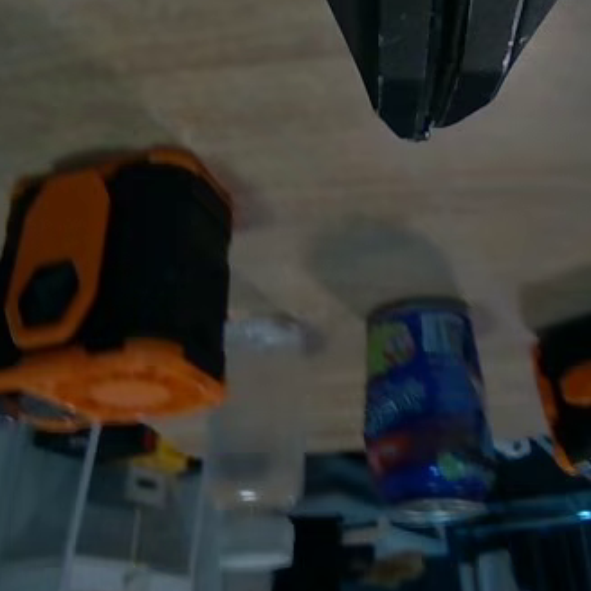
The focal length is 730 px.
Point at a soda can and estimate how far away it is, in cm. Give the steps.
Position in the image: (426, 422)
Edges: (365, 421), (483, 403)
Apparent size = sqrt((483 - 365)^2 + (421 - 403)^2) = 119 px
Real size ≈ 6.0 cm
Distance = focal length * real size / apparent size = 730 * 6.0 / 119 = 36.8 cm
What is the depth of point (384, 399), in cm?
36.3
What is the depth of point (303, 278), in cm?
35.7
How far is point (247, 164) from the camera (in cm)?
27.4
